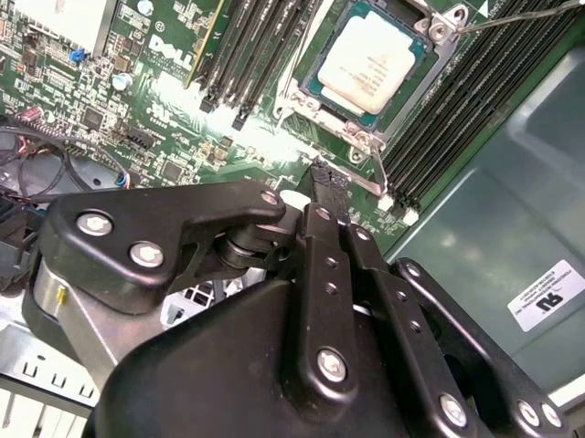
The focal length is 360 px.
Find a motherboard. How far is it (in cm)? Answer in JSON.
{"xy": [199, 91], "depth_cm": 20.4}
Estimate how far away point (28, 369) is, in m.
0.234
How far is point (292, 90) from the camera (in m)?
0.212
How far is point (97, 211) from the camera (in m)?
0.073
